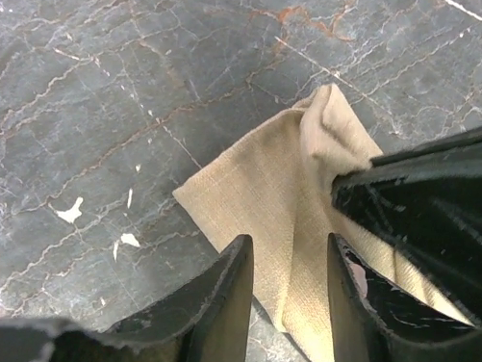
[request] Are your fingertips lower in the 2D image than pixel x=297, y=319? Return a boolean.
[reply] false
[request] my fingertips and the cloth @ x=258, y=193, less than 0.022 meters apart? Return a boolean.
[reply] false
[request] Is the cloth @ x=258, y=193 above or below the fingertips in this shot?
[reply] above
